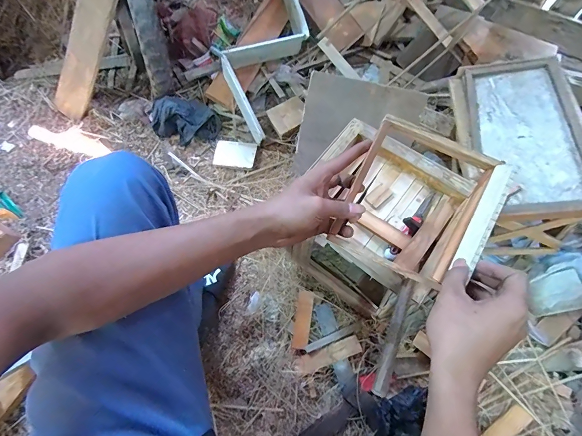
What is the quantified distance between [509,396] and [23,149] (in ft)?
4.75

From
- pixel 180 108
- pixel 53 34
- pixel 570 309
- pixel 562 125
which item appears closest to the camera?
pixel 562 125

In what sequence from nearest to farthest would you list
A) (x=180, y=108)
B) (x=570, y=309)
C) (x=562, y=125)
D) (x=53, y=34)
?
1. (x=562, y=125)
2. (x=570, y=309)
3. (x=180, y=108)
4. (x=53, y=34)

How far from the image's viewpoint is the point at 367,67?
3.591 ft

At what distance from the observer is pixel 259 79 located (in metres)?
1.06

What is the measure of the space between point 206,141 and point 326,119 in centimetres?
38.2

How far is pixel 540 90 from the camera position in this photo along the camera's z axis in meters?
0.72

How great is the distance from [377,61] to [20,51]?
134.6cm

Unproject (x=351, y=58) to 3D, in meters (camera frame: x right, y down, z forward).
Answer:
(0.198, -0.520, 1.066)

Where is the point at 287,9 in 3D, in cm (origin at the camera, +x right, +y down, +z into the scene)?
(-1.3, -70.5, 110.5)

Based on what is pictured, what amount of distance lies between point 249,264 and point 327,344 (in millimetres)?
276

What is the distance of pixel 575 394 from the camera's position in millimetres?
685

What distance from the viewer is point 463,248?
0.38 metres

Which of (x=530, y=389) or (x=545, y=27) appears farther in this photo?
(x=545, y=27)

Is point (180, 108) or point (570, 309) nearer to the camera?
point (570, 309)

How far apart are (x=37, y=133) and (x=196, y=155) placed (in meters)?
0.51

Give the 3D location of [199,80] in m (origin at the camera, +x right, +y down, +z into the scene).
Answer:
(-0.313, -0.473, 1.123)

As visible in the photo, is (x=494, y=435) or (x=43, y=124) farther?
(x=43, y=124)

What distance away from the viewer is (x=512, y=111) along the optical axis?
0.71m

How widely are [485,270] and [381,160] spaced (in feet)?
1.19

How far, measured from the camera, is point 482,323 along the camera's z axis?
30.1 cm

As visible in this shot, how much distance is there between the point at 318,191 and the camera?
0.38 meters

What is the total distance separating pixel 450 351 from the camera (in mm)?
306
